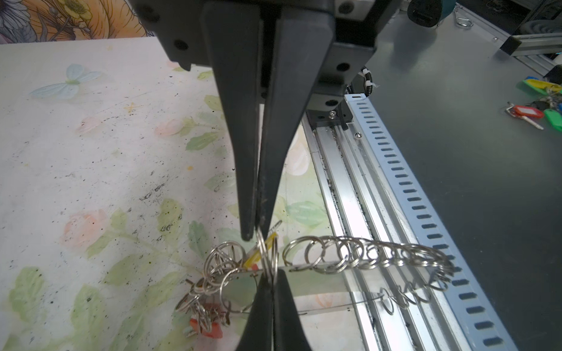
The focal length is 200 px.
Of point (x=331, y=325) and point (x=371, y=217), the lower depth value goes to point (x=331, y=325).
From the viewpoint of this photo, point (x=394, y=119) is 34cm away.
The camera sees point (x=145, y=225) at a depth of 23cm.
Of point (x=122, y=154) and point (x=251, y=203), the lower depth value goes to point (x=251, y=203).
